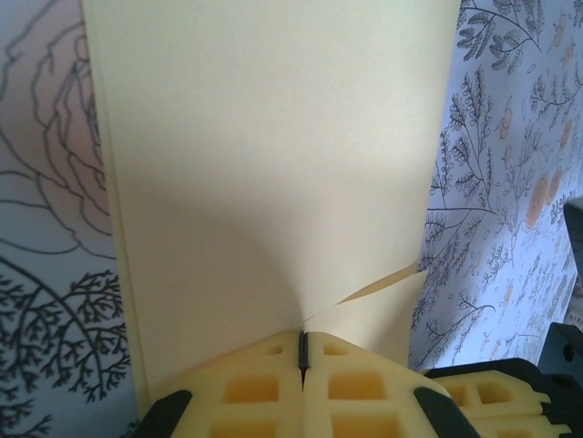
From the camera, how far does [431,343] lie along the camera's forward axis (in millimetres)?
166

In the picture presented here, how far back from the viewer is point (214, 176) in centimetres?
6.5

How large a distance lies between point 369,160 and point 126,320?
70 millimetres

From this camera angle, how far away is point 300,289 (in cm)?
9.0

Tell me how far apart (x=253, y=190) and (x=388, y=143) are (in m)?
0.048

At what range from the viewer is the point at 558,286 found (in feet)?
1.359

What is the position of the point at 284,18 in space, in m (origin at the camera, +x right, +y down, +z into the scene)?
(-0.002, -0.038, 0.067)

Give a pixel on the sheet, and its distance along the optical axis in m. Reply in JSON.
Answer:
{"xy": [274, 164], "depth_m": 0.074}

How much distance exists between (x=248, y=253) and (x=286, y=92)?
3.4 cm

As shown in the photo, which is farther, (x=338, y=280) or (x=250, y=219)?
(x=338, y=280)

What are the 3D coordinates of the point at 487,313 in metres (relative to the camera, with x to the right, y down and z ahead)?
(0.122, 0.059, 0.223)

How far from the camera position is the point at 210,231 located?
2.67 inches

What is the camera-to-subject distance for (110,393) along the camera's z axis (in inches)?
2.44

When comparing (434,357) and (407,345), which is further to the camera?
(434,357)

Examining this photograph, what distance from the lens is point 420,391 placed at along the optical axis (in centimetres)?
6.2

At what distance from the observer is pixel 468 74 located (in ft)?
0.409

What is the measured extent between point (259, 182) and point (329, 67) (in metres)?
0.030
